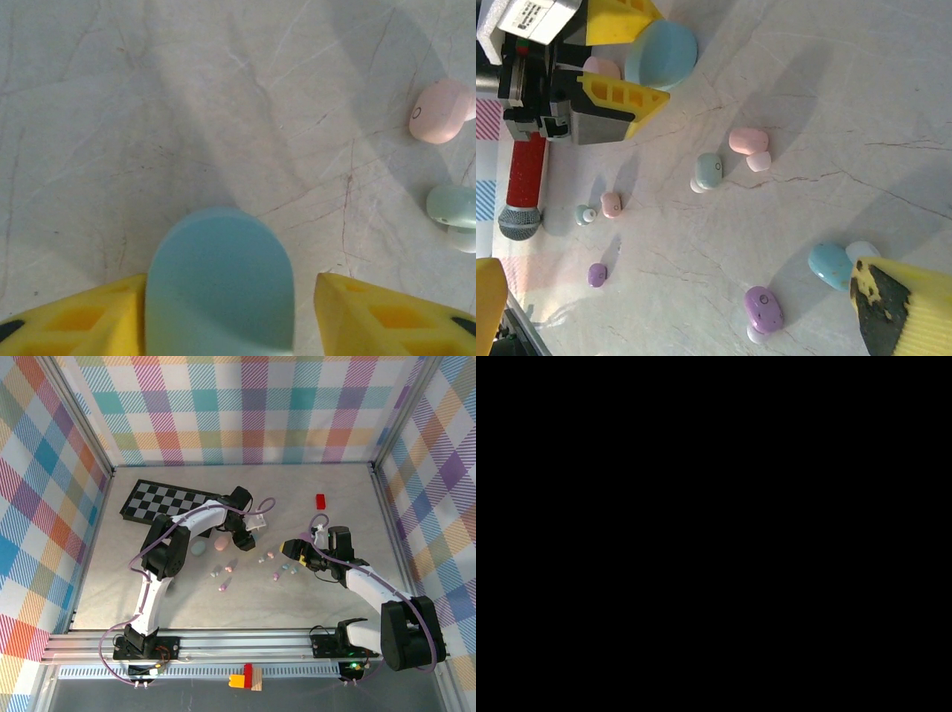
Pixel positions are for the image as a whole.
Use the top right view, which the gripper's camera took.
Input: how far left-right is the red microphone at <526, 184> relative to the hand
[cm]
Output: 18.6 centimetres to the left.
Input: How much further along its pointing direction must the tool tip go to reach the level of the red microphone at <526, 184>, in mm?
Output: About 298 millimetres.
